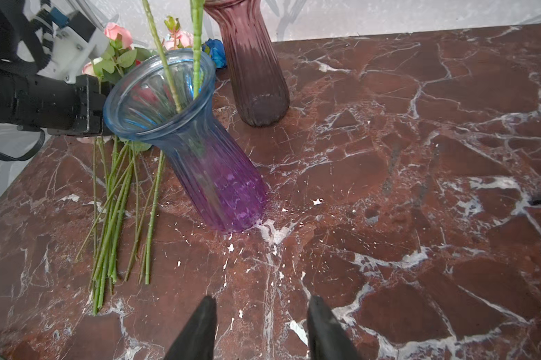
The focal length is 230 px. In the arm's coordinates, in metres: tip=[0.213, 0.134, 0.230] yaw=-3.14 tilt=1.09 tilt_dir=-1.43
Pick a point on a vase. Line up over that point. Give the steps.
Vase: at (215, 172)
Spot straight below the gripper: (306, 331)
Offset right in the picture ~ -0.068 m
Offset up in the picture ~ 0.131 m
Picture right, in the arm's axes = (cos(yaw), sin(yaw)) = (cos(-3.14), sin(-3.14)) = (-1.000, -0.002)
Picture up, in the arm's axes = (-sin(yaw), cos(yaw)) = (0.002, -1.000)
Move = offset right * picture right + offset up * picture up = -0.068 * (-1.000, -0.002) + 0.131 * (0.002, -1.000) = (0.068, -0.131) m
New position = tip + move = (0.213, 0.134) + (0.068, -0.131) = (0.281, 0.003) m
Length of the move = sqrt(0.068**2 + (-0.131)**2) = 0.148 m
Lined up before the move (within 0.02 m)? 0.148 >= 0.02, so no
